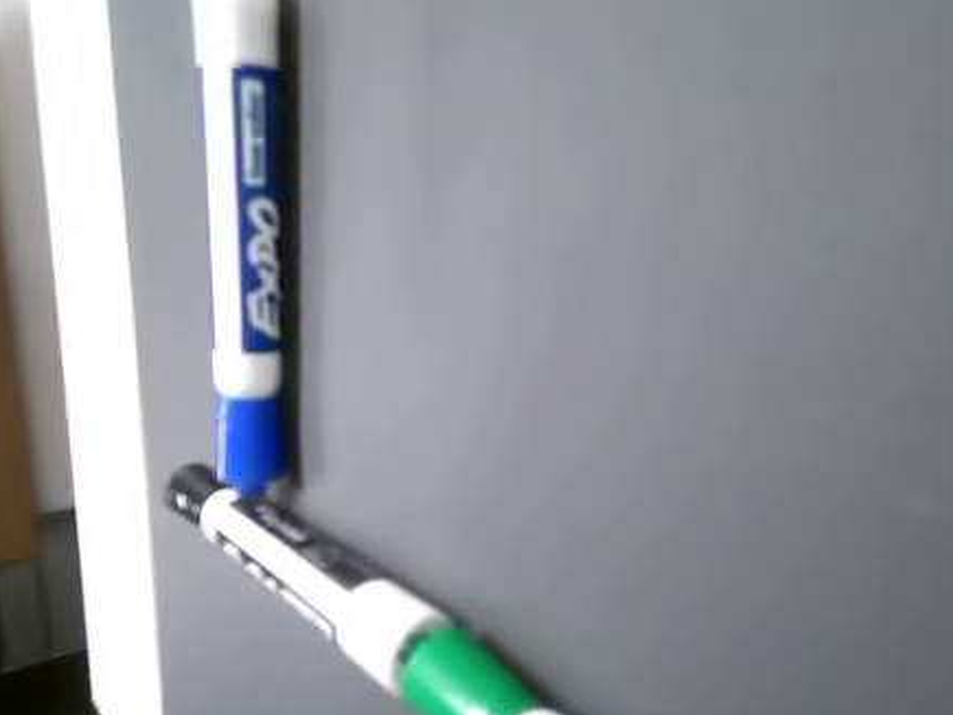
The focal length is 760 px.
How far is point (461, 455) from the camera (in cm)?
14.0
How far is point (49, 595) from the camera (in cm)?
234.3
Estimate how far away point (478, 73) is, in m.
0.120
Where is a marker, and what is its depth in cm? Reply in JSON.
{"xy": [233, 3], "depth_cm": 15.9}
